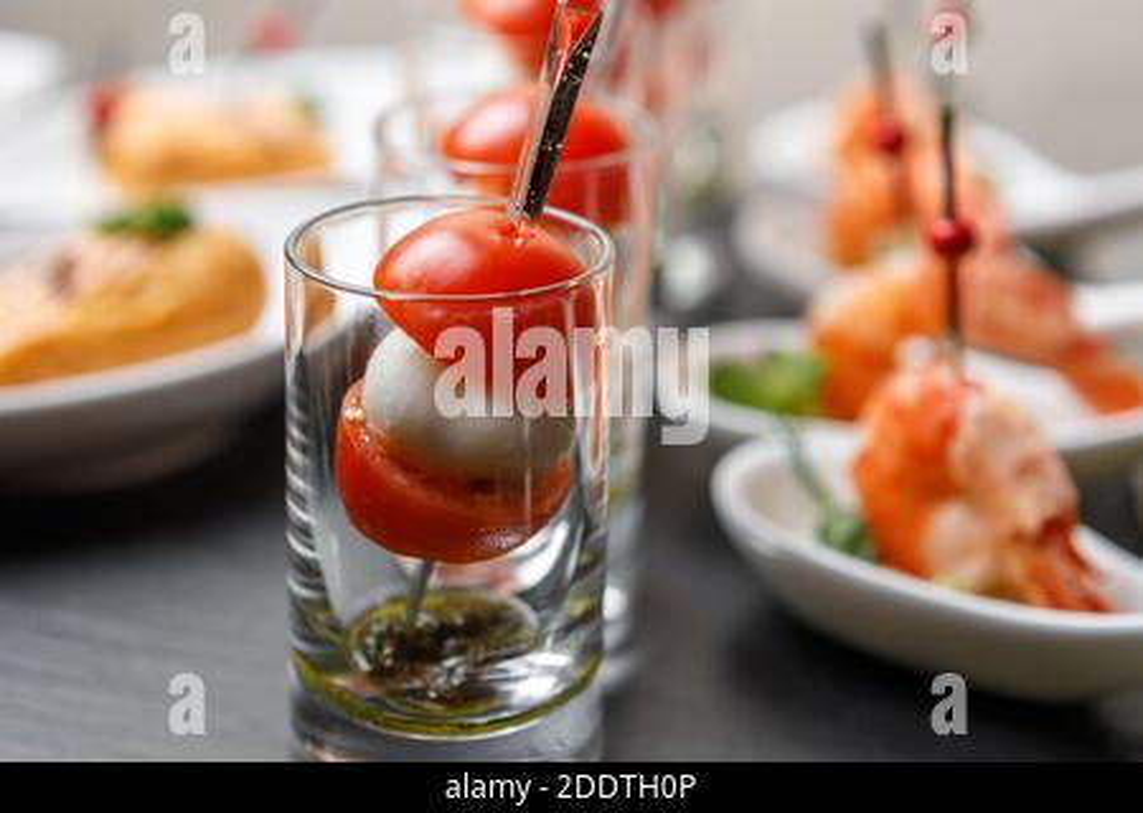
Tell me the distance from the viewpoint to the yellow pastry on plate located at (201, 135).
0.700 m
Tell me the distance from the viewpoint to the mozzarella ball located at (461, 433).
0.389 m
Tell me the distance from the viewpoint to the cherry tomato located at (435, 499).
0.392 m
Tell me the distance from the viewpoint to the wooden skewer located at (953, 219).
0.482 m
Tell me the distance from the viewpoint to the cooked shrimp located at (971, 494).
0.460 m
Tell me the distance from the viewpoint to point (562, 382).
0.396 m
